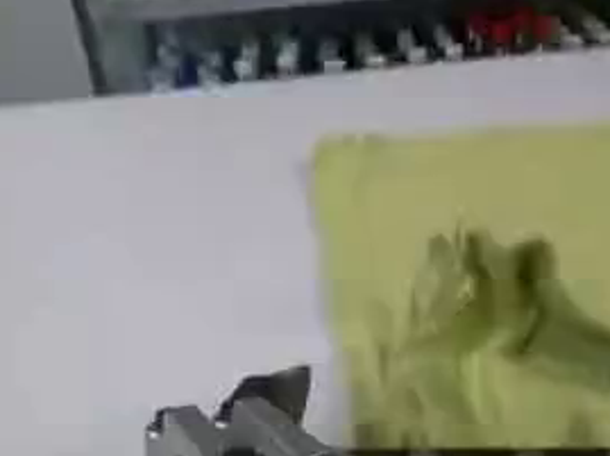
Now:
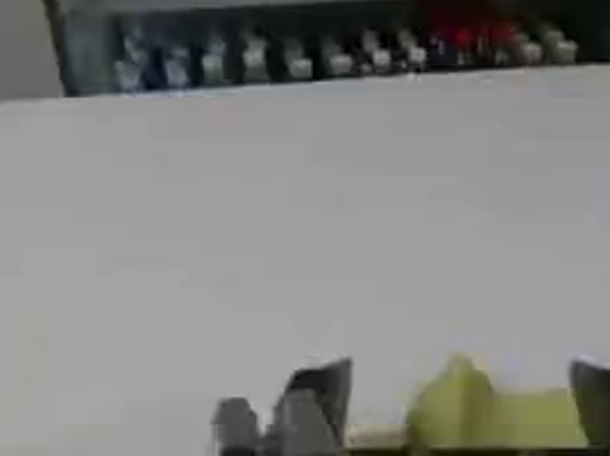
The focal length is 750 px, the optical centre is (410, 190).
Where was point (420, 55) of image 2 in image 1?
[457, 52]
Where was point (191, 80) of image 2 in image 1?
[222, 82]
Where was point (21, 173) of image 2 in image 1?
[34, 176]
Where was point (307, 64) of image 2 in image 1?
[340, 64]
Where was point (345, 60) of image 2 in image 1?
[380, 59]
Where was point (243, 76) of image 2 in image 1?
[276, 78]
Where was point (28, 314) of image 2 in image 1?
[30, 323]
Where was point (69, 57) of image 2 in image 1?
[101, 66]
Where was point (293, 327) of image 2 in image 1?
[313, 333]
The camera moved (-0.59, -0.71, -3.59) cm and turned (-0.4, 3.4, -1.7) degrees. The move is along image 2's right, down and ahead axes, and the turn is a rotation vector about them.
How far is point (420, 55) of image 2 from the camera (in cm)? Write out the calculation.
Same point in image 1: (457, 52)
Lens distortion: small
Without the rotation = (457, 52) rotated by (0.4, -3.4, 1.7) degrees = (417, 48)
Parallax in y = 48 - 55 = -7 px, too small to triangulate
Estimated depth ≈ 135.4 cm
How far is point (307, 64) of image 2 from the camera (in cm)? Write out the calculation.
Same point in image 1: (340, 64)
Lens distortion: small
Without the rotation = (340, 64) rotated by (0.4, -3.4, 1.7) degrees = (299, 55)
Parallax in y = 55 - 64 = -9 px, too small to triangulate
Estimated depth ≈ 132.2 cm
